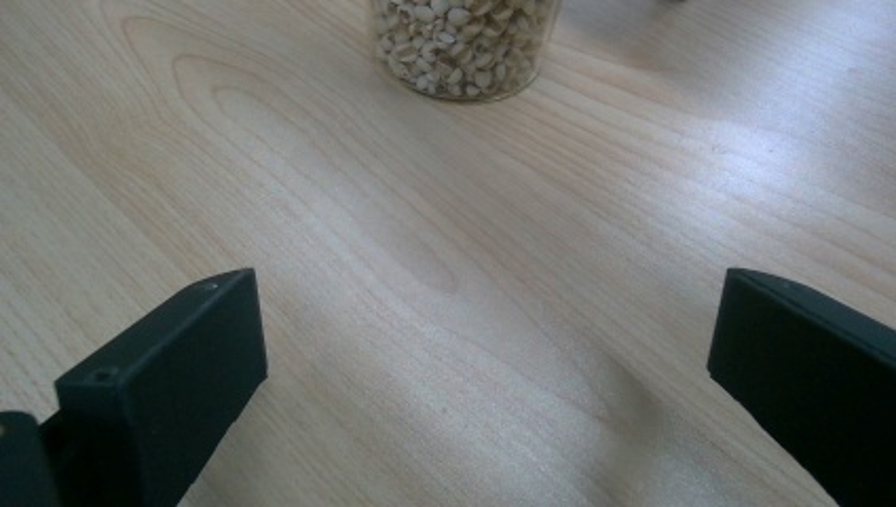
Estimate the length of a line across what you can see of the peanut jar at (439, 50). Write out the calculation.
Real size ≈ 5.7 cm
Endpoints: (375, 50), (542, 50)
Size in the image = 542 - 375 = 167 px
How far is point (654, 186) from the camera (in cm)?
14.5
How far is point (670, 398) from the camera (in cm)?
10.9
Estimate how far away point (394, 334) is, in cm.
11.2
